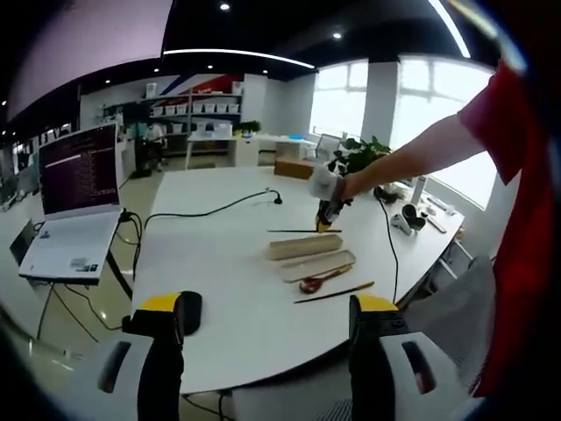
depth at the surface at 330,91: 3.7 metres.
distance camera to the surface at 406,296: 0.4 metres.
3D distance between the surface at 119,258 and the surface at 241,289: 1.9 metres.
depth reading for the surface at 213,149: 5.0 metres.
